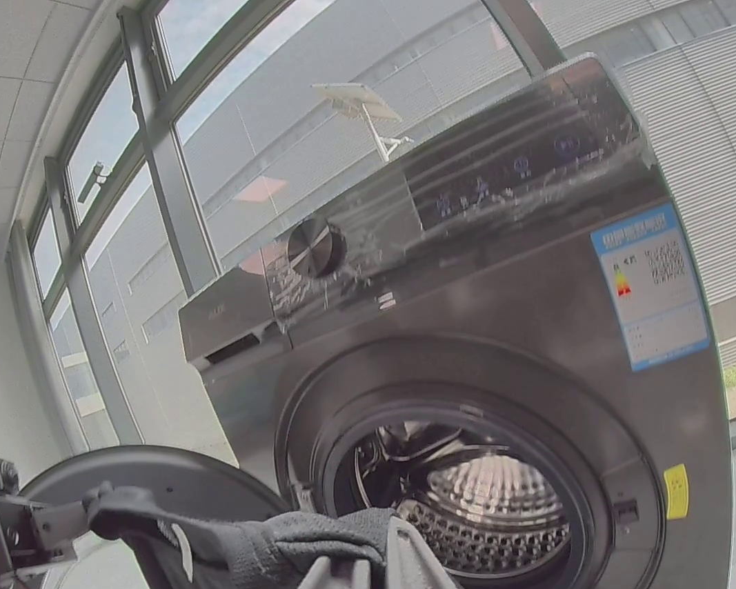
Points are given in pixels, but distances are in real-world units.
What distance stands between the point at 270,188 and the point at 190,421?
1.32 m

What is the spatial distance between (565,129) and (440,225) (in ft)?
0.40

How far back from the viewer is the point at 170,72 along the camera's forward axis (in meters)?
1.58

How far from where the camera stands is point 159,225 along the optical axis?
1.70 meters

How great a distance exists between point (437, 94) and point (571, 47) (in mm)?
406

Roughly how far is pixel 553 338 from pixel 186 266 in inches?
58.71

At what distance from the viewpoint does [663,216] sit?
0.685 feet

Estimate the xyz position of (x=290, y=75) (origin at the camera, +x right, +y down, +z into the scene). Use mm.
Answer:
(-295, -851, 1265)

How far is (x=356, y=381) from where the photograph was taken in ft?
1.19

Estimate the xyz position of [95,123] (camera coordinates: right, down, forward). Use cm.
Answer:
(-185.9, -122.1, 199.4)

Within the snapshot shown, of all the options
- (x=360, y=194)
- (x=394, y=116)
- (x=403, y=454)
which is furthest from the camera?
(x=394, y=116)

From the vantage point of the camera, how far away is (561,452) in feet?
0.89

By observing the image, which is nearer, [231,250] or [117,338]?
[231,250]

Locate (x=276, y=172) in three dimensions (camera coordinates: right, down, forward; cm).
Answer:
(-35.2, -47.4, 133.9)

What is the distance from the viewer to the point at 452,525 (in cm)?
55.0

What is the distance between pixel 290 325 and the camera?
0.38 metres

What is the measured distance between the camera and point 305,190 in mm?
1281

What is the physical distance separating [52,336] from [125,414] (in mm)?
1449

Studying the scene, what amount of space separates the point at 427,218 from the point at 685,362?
23.2 centimetres

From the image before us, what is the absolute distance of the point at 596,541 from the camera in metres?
0.25

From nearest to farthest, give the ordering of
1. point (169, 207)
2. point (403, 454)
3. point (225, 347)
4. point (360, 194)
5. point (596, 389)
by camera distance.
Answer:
point (596, 389)
point (360, 194)
point (225, 347)
point (403, 454)
point (169, 207)

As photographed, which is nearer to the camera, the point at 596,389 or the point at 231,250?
the point at 596,389

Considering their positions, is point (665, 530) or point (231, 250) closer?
point (665, 530)
